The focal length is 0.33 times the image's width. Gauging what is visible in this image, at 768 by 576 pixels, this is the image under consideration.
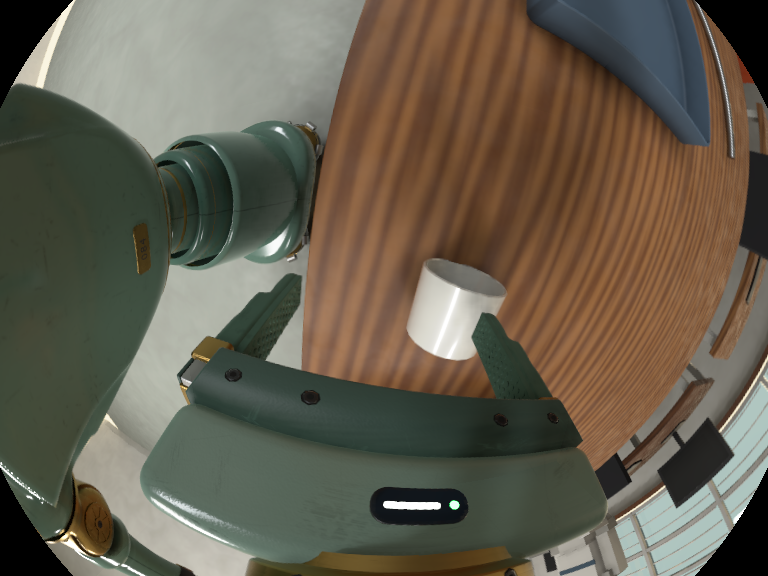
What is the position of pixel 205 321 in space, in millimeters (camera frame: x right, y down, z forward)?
(-1002, 188, 1184)

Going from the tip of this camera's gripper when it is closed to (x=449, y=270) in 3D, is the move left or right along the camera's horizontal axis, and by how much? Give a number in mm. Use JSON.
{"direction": "right", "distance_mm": 55}

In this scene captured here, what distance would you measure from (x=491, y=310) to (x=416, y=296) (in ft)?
0.195

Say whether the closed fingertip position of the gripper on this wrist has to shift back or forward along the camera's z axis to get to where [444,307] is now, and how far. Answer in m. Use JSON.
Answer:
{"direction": "forward", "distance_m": 0.022}

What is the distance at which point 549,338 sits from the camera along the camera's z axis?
0.853 feet

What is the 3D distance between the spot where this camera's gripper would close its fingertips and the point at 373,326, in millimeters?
108

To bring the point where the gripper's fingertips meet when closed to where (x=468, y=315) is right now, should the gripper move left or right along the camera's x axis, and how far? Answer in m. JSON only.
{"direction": "right", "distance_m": 0.054}

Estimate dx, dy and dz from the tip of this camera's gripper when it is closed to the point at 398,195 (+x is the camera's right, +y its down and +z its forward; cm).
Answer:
(0.7, -8.9, 5.1)

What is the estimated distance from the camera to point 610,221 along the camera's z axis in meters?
0.198

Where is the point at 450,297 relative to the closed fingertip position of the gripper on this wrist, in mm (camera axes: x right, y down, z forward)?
(40, -6, 17)

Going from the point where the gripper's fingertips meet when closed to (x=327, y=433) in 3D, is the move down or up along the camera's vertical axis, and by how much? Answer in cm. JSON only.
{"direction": "down", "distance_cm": 1.8}

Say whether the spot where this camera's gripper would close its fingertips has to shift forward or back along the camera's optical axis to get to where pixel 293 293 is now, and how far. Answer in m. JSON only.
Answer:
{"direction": "back", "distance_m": 0.022}

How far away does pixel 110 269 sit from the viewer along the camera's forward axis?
0.153 meters

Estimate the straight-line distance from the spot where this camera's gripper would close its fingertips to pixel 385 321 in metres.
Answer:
0.103

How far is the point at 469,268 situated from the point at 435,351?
0.281ft

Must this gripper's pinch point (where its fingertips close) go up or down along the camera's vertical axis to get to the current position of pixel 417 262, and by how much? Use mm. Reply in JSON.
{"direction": "up", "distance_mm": 35}

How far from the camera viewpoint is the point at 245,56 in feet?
2.118

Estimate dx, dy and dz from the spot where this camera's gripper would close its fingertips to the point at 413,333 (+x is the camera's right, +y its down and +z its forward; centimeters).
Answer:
(1.9, 2.4, 4.7)

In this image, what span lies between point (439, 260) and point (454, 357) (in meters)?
0.085

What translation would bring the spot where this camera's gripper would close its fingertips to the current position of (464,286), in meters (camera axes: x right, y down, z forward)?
(0.070, -0.014, 0.079)
